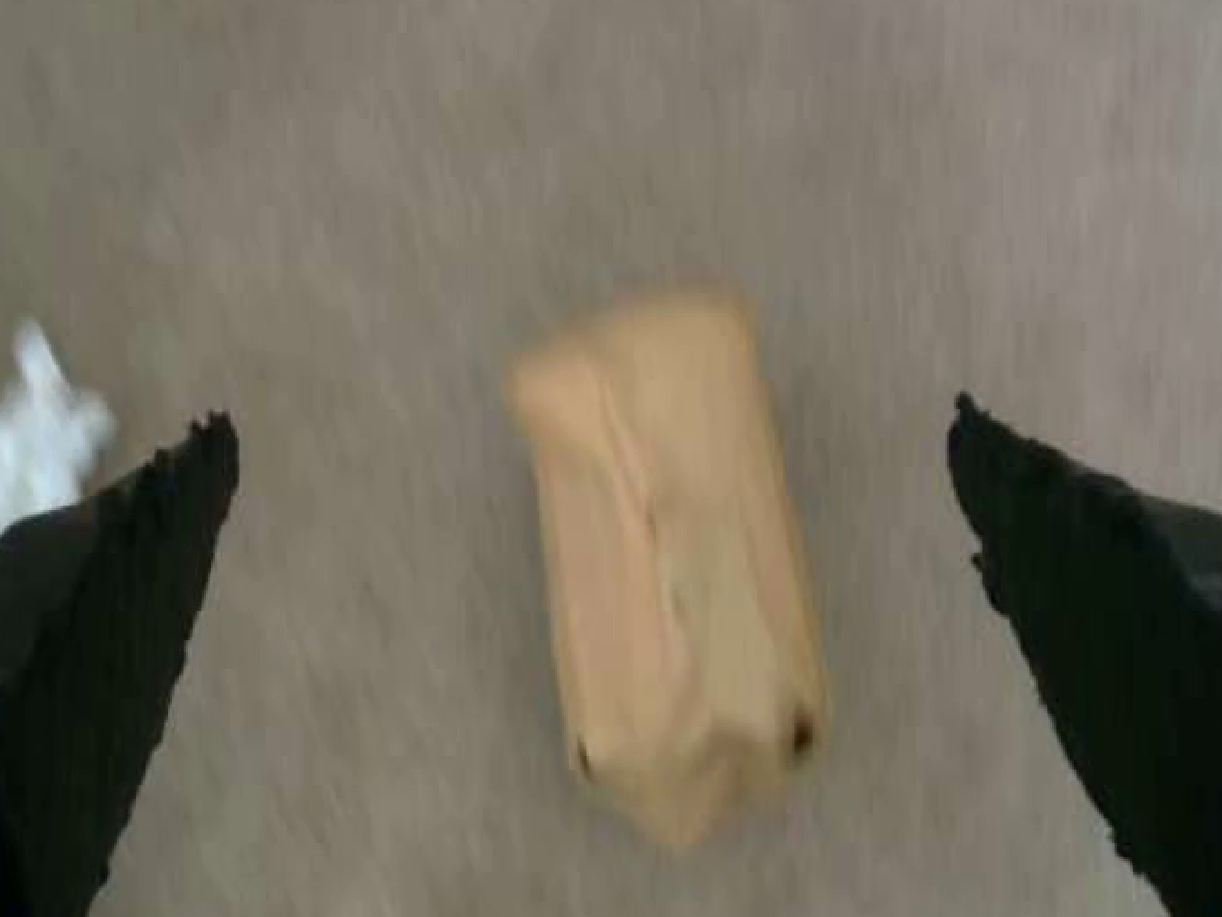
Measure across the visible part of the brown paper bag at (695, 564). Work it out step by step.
Physical size ≈ 8.8 cm
Edges: (549, 591), (803, 545)
Size in pixels = √((803 - 549)² + (591 - 545)²) = 258 px
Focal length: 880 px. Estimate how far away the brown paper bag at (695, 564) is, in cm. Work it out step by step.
Depth = focal length · physical size / size in pixels = 880 · 8.8 / 258 = 30.0 cm
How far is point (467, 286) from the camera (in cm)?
40.0
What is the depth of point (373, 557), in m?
0.38
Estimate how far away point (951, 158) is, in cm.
41.5
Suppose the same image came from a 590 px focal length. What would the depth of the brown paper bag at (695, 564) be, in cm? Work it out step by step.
Depth = focal length · physical size / size in pixels = 590 · 8.8 / 258 = 20.1 cm
